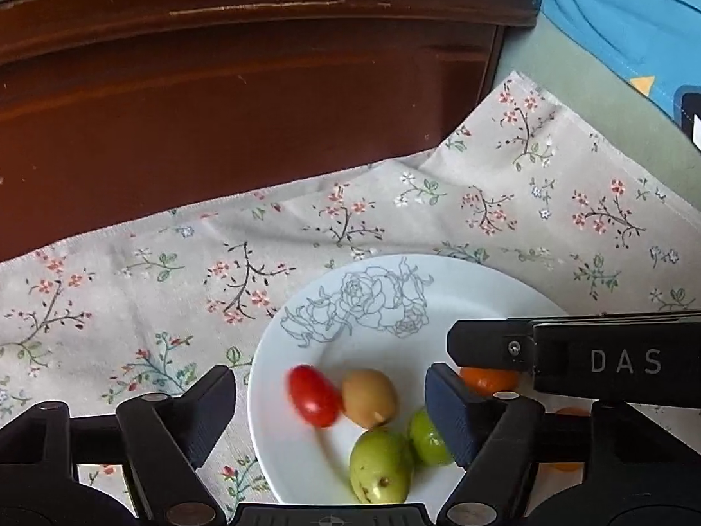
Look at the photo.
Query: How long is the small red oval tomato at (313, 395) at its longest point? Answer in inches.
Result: 1.3 inches
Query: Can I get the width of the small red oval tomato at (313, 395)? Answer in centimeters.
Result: 2.1 centimeters
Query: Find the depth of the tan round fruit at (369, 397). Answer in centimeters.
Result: 21.1 centimeters
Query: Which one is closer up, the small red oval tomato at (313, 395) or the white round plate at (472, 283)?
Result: The small red oval tomato
